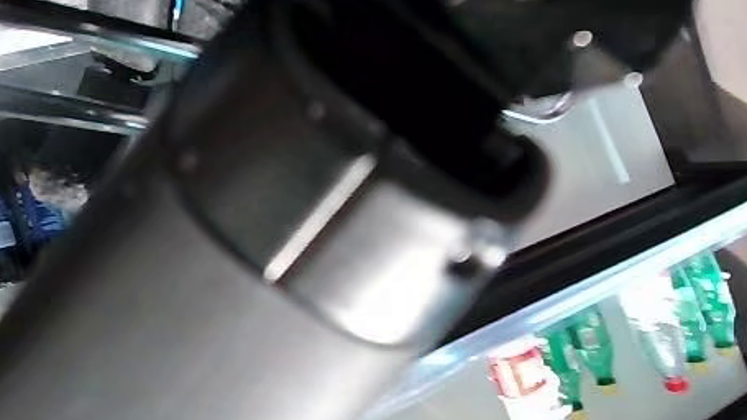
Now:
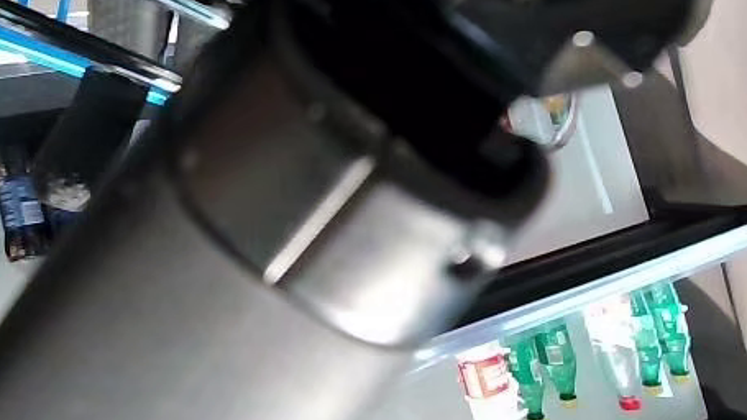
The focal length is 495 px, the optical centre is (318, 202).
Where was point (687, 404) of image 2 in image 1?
[731, 376]
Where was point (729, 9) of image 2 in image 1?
out of view
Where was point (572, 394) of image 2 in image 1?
[609, 378]
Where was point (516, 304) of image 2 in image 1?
[549, 289]
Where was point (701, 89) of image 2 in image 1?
[716, 39]
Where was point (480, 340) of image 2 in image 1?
[510, 336]
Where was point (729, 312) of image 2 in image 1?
out of view
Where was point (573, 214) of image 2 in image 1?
[588, 187]
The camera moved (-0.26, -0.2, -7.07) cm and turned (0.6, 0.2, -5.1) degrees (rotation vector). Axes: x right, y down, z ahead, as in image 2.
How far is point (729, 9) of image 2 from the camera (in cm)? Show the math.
Same point in image 1: out of view, so can't triangulate
Estimated depth ≈ 102.1 cm
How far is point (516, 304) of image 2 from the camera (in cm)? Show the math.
Same point in image 1: (549, 289)
Lens distortion: small
With the camera's turn undone = (549, 289) rotated by (-0.6, -0.2, 5.1) degrees = (539, 314)
Parallax in x = 539 - 516 = 23 px
Pixels from centre = 539 - 318 = 221 px
Depth = (focal length × move right - pixels from centre × move ahead) / parallax = (495 × (-0.26) - 221 × (-7.07)) / 23 = (-128.7 - (-1562.47)) / 23 = 1433.77 / 23 = 62.3 cm
